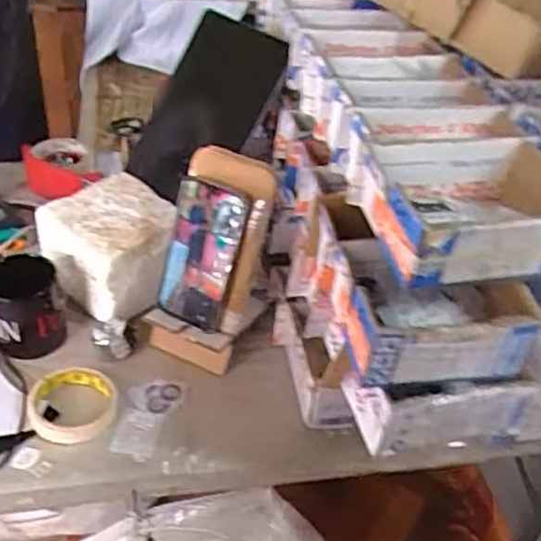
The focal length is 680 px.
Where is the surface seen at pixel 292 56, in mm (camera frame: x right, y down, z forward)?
(28, -272, 861)

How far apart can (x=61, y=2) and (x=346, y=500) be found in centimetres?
179.9

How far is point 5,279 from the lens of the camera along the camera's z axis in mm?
766

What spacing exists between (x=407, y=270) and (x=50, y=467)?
16.36 inches

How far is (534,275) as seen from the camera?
1.942ft

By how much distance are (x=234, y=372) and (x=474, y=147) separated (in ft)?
1.274

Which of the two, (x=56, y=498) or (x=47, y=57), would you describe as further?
(x=47, y=57)

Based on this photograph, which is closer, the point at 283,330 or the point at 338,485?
the point at 283,330

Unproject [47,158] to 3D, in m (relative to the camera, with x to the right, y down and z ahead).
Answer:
(-0.350, -0.176, 1.069)

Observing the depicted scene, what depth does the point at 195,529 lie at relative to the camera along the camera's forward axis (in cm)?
110.4

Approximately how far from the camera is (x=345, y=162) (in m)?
0.687

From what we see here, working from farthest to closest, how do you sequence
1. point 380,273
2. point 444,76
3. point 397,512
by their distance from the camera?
point 397,512 > point 444,76 > point 380,273

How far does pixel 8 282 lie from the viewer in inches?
30.09

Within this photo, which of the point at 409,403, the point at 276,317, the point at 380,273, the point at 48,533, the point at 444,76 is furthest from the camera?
the point at 48,533

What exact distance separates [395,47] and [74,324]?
518 mm

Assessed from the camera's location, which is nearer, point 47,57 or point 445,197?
point 445,197

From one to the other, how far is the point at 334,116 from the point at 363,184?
13.2cm

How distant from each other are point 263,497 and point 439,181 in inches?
26.26

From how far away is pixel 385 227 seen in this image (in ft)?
1.938

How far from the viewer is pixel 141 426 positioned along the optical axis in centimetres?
75.0

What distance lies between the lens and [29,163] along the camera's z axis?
41.80 inches

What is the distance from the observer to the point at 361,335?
0.596 meters

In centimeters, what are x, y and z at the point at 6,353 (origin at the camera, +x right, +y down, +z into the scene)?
(-31.4, 9.8, 81.0)
